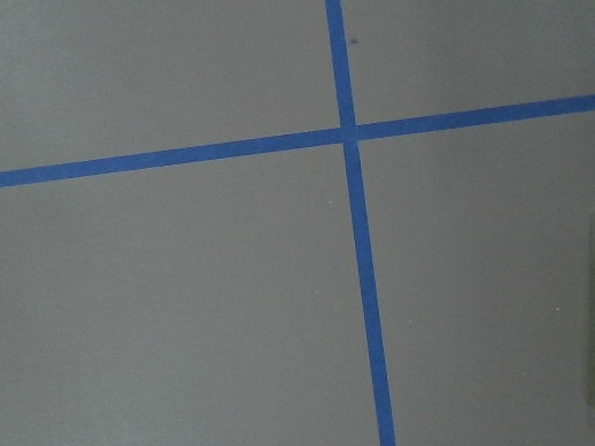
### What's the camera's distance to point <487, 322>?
Seen from the camera, point <487, 322> lies at a depth of 34.9 centimetres.

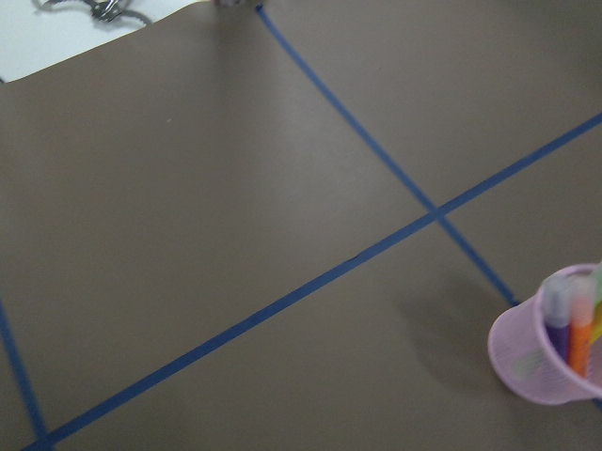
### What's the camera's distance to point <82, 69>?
Seen from the camera, point <82, 69> lies at a depth of 53.4 centimetres.

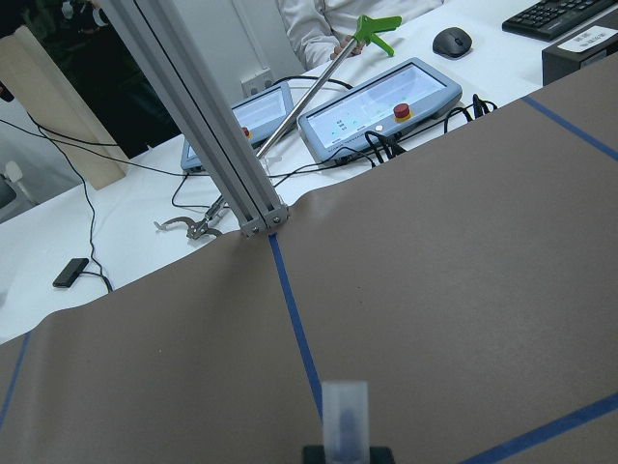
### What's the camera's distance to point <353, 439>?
Seen from the camera, point <353, 439> lies at a depth of 14.9 centimetres.

